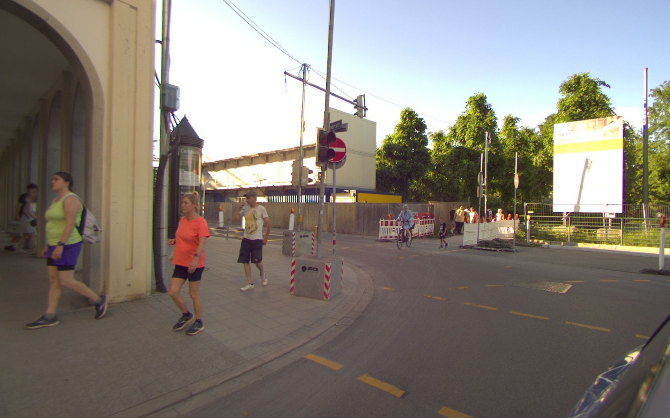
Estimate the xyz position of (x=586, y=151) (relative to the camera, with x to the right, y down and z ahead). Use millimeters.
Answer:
(13793, -2785, 18674)

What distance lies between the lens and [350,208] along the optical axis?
2241 centimetres

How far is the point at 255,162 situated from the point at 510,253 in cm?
2396

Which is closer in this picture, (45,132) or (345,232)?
(45,132)

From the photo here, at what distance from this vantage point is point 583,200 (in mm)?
18730

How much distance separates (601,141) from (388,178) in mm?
16333

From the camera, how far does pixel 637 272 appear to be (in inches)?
357

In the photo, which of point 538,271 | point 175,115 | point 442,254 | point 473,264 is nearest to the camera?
point 175,115

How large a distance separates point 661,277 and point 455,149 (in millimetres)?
19088

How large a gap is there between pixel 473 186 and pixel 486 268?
19342 mm

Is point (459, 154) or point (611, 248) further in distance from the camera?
point (459, 154)

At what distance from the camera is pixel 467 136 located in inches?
1022

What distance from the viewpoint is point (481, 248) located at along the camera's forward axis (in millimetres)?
14578

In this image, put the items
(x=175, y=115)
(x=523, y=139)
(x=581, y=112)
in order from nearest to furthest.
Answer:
(x=175, y=115) < (x=581, y=112) < (x=523, y=139)

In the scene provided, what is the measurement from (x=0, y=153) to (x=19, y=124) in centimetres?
957

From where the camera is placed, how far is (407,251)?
40.7ft

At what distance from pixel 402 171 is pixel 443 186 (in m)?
8.29

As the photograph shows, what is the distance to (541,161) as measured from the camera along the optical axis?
894 inches

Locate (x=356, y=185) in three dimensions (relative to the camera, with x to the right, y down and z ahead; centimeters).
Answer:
(209, -151, 2775)

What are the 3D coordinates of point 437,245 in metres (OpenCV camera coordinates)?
(4.73, 1.70, 15.26)

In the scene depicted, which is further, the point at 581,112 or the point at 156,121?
the point at 581,112

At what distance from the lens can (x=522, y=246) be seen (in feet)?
54.1

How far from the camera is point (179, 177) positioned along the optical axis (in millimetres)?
15138
